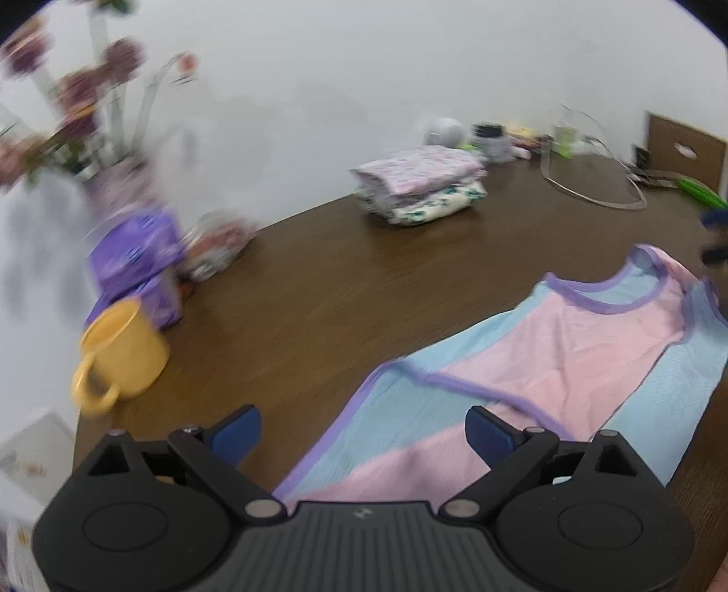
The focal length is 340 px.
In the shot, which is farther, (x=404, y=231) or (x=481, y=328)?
(x=404, y=231)

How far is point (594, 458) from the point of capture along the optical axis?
70 millimetres

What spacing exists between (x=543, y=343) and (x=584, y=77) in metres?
1.287

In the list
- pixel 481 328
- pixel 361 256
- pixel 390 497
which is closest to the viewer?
pixel 390 497

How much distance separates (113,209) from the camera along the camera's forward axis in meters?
0.385

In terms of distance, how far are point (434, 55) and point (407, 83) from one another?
11.8 centimetres

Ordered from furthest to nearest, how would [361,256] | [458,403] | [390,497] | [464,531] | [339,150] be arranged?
[339,150]
[361,256]
[458,403]
[390,497]
[464,531]

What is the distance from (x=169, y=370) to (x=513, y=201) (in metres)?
0.596

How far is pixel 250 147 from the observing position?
558 mm

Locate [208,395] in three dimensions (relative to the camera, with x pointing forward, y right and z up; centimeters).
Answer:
(30.3, -15.4, -6.8)

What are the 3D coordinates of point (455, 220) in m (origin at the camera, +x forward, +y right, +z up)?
(0.499, 0.144, 0.166)

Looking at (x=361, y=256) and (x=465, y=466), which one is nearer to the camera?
(x=465, y=466)

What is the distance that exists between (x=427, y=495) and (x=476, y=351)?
0.135 m

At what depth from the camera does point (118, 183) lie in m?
0.375

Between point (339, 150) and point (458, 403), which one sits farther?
point (339, 150)

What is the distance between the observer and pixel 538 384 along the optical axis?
0.788 feet

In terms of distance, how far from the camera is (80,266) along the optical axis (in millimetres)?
475

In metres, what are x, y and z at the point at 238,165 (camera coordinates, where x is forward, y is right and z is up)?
(0.566, -0.244, 0.310)

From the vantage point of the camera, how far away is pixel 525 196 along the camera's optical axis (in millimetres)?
544

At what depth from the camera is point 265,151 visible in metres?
0.577

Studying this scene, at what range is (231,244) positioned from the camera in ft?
1.684

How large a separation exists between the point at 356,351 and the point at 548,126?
1.073 meters

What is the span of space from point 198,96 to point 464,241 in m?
0.541
